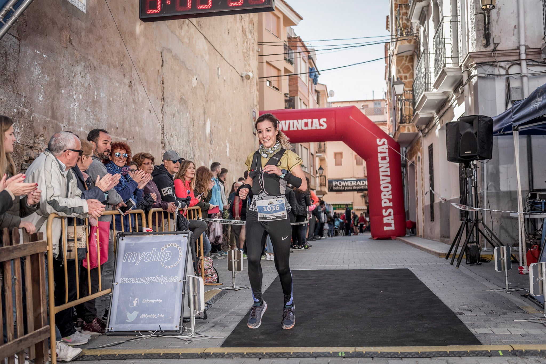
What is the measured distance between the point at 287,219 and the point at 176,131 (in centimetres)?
778

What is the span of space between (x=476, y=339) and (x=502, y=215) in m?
6.85

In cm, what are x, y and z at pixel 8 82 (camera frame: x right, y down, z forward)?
(-305, -115, 614)

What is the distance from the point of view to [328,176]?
62.3 m

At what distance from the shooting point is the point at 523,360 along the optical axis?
3.95m

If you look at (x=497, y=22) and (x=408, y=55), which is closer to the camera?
(x=497, y=22)

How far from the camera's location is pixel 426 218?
19.1 metres

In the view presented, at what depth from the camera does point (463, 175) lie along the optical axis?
1186 centimetres

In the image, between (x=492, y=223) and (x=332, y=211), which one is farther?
(x=332, y=211)

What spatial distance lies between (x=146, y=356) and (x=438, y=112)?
13.9 m

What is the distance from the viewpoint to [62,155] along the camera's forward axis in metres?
4.60

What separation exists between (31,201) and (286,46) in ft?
107

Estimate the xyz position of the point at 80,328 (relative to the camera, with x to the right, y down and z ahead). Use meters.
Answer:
(-1.83, 1.39, 5.07)

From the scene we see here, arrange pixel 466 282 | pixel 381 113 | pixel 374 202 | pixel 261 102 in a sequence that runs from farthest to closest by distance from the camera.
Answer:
pixel 381 113 > pixel 261 102 > pixel 374 202 > pixel 466 282

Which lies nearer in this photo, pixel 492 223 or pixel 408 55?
pixel 492 223

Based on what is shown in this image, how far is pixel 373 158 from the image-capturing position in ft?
62.8

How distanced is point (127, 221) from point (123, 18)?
501cm

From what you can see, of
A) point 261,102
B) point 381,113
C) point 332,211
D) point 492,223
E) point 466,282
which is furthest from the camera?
point 381,113

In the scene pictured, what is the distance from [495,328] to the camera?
15.9 ft

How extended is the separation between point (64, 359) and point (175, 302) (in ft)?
3.48

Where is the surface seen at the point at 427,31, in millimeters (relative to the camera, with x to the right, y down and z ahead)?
(5286, -5135, 18234)

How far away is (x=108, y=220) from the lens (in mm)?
5480

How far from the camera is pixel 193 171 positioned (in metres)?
8.22
